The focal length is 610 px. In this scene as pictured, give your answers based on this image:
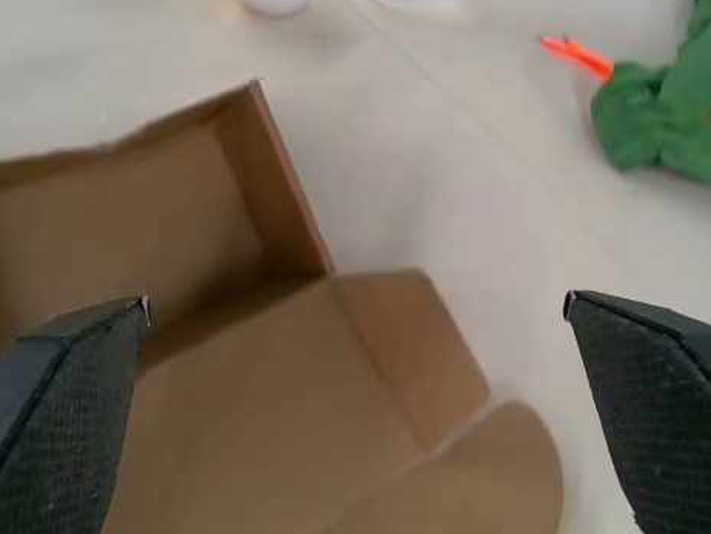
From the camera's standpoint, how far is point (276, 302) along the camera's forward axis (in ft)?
0.830

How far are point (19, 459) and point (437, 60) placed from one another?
458mm

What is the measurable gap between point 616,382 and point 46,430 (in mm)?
74

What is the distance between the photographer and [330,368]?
253 mm

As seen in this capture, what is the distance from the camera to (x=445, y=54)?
0.478m

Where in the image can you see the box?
(83, 226)

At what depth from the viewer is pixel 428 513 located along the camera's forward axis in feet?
0.780

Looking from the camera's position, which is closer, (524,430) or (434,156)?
(524,430)

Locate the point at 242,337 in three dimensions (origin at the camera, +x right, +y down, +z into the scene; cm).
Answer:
(-4.5, 2.8, 23.9)

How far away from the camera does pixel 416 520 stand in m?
0.235

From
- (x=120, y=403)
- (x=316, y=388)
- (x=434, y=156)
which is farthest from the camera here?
(x=434, y=156)

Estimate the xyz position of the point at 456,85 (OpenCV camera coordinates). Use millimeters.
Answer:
(75, -136, 454)

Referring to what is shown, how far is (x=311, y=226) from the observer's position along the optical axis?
0.268 metres

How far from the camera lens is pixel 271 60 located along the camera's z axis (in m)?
0.442

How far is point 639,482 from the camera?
81mm

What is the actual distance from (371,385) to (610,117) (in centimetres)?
26.4

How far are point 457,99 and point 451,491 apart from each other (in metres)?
0.293

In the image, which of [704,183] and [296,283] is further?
[704,183]
